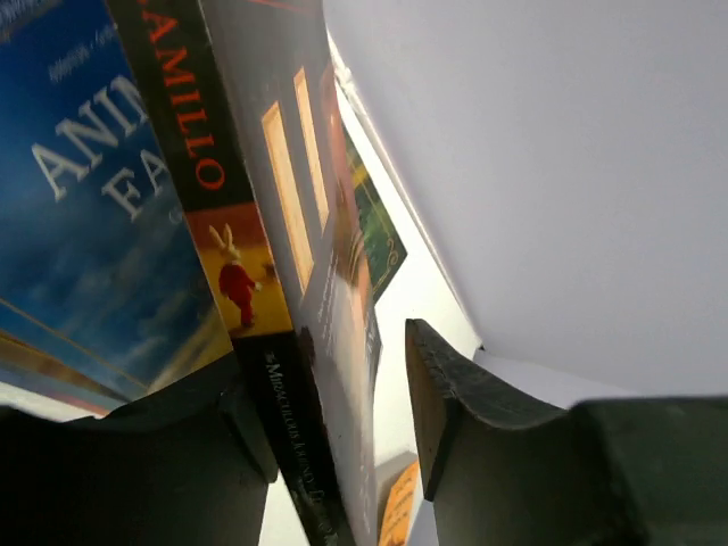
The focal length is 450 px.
Query: What is the lateral distance, with direction, from the gripper tips to the dark brown book seen at (256, 114)? No need to be exact.
Result: left 1 cm
Query: I'd like the distance from the camera to the dark brown book seen at (256, 114). No need to be exact.
Result: about 7 cm
